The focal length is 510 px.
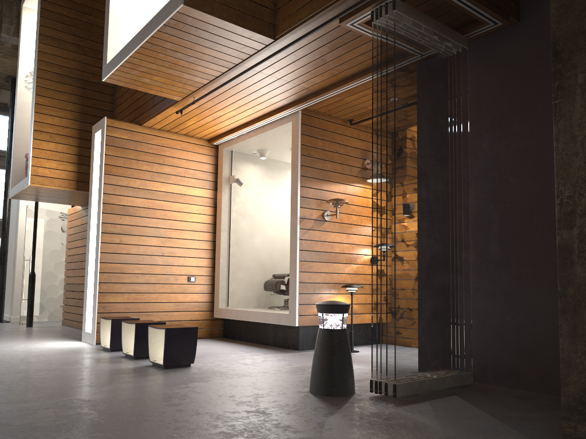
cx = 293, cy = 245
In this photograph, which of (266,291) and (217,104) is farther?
(266,291)

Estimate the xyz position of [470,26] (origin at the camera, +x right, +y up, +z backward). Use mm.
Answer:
(1512, 1859, -4313)

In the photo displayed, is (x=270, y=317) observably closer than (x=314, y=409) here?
No

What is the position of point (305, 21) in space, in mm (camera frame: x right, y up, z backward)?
(106, 1922, -4356)

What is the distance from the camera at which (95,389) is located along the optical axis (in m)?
3.83

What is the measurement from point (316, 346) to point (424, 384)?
0.85 m

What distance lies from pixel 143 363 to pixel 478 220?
3518 millimetres

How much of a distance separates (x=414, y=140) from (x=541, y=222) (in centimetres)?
123

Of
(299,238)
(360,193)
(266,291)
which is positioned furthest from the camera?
(266,291)

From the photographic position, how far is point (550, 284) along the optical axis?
395 centimetres

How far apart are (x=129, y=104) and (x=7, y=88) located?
536 centimetres

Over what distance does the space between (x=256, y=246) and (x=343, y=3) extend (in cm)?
462

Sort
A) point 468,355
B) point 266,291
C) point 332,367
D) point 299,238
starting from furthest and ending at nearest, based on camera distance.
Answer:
point 266,291, point 299,238, point 468,355, point 332,367

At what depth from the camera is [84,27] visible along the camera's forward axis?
7982 millimetres

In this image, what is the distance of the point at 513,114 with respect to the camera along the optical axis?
4.29 m

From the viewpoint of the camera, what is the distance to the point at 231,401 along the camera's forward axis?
3502 mm

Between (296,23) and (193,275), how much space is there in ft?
14.1

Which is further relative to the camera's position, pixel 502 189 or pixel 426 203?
pixel 502 189

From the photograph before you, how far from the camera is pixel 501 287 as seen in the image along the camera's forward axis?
427 centimetres

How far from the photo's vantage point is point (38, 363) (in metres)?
5.03

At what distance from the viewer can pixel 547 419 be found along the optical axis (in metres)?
3.15

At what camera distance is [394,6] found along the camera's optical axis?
383 centimetres

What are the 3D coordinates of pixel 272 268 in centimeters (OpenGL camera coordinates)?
(-34, -39, -829)
